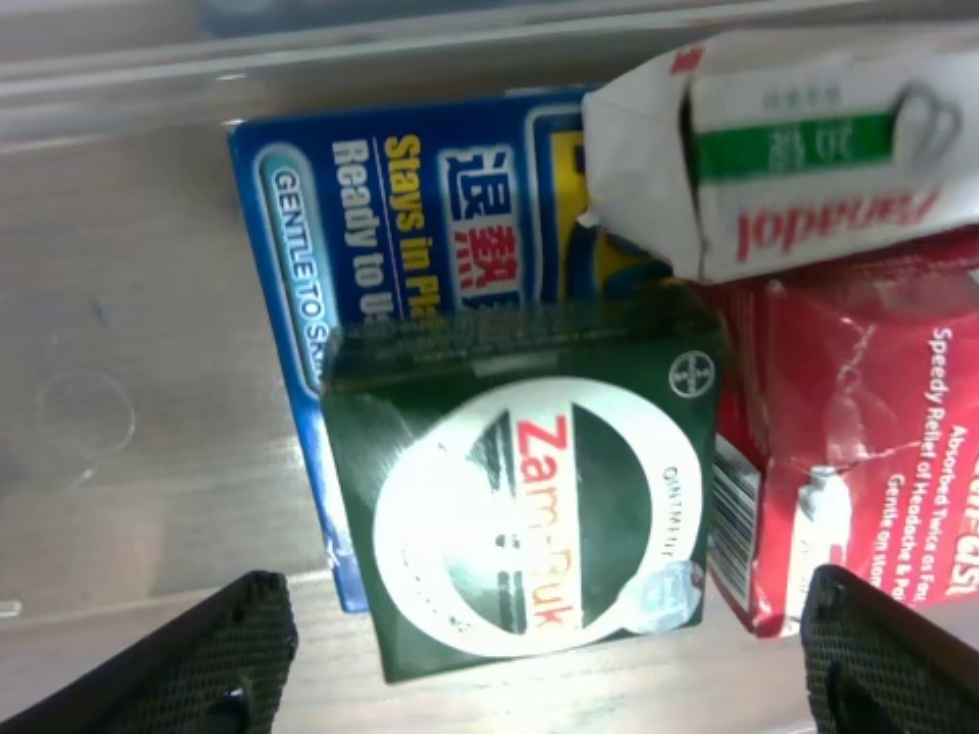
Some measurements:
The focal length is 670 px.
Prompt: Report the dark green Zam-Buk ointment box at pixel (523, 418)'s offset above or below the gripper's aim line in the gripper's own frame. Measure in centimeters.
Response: Up: 2.1 cm.

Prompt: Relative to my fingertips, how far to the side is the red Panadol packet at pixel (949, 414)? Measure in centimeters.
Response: Right: 6.5 cm.

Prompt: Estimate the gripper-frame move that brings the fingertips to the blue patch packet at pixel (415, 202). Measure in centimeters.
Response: Left: 1.9 cm, up: 4.8 cm and forward: 4.3 cm.

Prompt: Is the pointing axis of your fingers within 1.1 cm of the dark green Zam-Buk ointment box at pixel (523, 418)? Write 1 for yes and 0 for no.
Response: 0

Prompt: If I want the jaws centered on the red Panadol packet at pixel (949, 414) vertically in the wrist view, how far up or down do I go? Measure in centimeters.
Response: Up: 2.1 cm.

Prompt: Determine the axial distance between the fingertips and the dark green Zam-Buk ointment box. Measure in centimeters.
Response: 1.6 cm.

